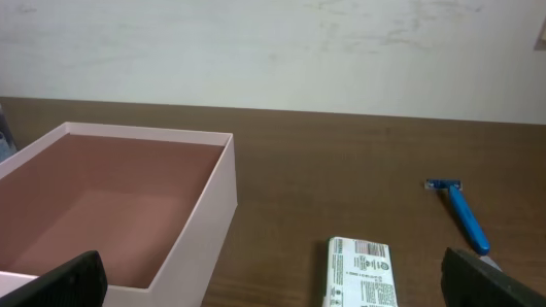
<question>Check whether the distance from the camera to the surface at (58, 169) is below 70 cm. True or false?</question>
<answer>true</answer>
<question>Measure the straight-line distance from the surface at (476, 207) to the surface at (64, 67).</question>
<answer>Best guess: 73.3 cm.</answer>
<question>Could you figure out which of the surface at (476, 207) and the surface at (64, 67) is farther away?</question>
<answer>The surface at (64, 67) is deeper.</answer>
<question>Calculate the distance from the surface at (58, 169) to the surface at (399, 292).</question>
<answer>approx 36.1 cm</answer>
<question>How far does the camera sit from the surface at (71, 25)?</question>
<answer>59.9 cm or so.</answer>
